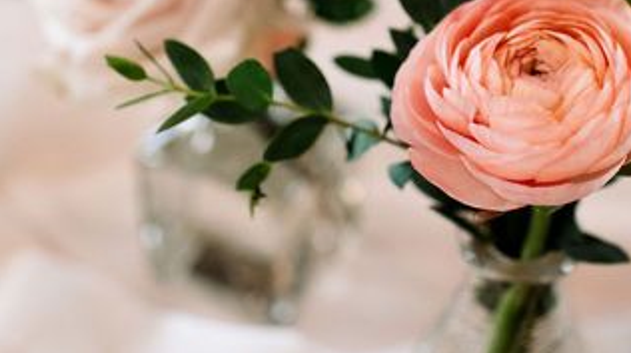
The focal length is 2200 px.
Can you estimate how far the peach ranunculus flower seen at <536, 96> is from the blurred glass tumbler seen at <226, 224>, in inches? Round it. 10 inches
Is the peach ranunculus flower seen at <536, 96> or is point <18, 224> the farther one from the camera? point <18, 224>
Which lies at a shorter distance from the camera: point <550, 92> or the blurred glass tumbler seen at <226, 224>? point <550, 92>
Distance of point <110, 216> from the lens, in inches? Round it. 32 inches
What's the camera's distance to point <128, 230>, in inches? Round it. 32 inches
